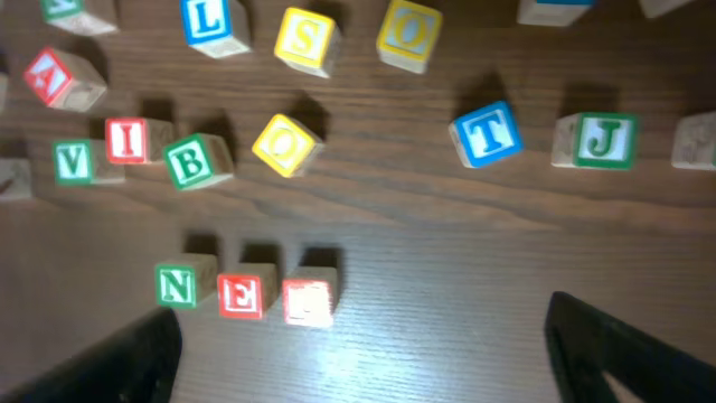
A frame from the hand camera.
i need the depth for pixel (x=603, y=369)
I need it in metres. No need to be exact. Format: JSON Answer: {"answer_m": 0.08}
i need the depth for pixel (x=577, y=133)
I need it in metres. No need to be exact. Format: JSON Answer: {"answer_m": 0.20}
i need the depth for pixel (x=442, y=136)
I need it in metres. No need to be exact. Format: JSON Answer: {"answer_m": 0.24}
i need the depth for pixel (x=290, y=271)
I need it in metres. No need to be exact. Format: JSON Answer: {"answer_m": 0.27}
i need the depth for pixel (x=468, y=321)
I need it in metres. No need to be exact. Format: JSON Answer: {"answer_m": 0.25}
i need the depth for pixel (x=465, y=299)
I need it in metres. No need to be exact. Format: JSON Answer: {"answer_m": 0.25}
